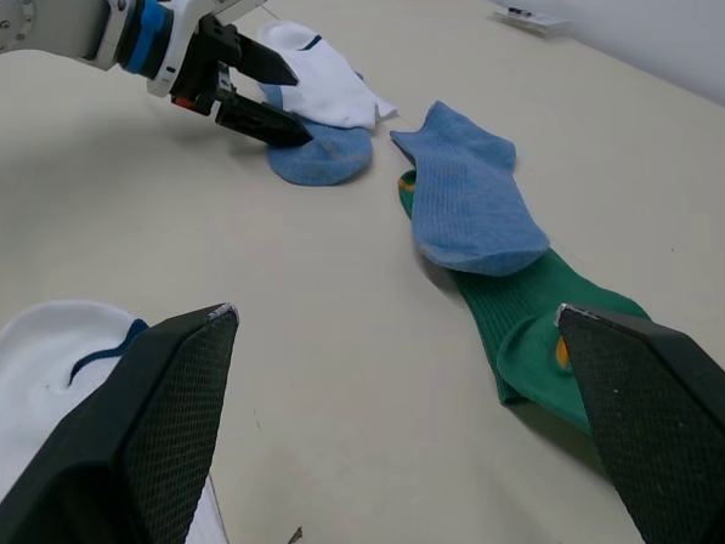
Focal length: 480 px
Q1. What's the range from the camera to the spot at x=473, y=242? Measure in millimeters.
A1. 281

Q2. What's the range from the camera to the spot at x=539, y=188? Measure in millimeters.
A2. 353

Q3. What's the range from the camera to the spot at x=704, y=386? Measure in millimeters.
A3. 64

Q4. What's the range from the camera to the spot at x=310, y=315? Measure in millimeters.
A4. 248

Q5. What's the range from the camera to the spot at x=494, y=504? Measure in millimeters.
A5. 189

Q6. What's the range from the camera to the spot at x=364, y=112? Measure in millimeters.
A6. 398

